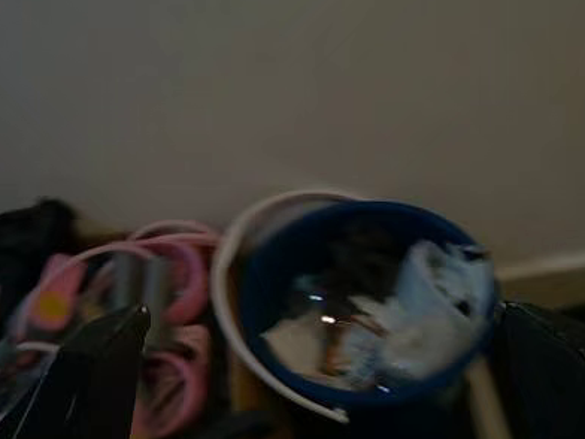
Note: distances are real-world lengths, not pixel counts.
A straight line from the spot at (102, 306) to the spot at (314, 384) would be twenty-five centimetres long.
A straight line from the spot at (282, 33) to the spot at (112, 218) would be thirty-five centimetres long.
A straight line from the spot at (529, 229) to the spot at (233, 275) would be forty-three centimetres long.
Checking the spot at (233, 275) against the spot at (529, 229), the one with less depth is the spot at (233, 275).
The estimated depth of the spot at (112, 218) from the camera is eighty-two centimetres.
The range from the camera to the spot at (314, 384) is sixty-five centimetres.
